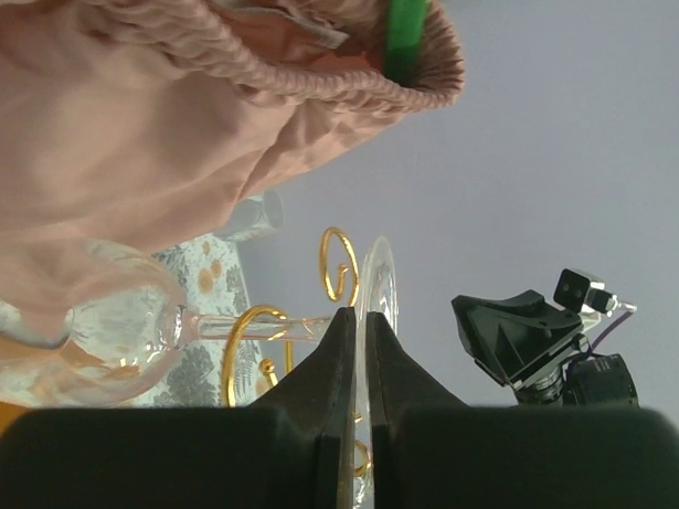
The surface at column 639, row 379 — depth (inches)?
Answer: around 30.6 inches
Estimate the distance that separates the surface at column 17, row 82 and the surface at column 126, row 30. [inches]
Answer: around 1.5 inches
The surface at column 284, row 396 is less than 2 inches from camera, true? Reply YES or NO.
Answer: NO
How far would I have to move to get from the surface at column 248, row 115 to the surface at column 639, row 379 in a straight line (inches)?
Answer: around 34.0 inches
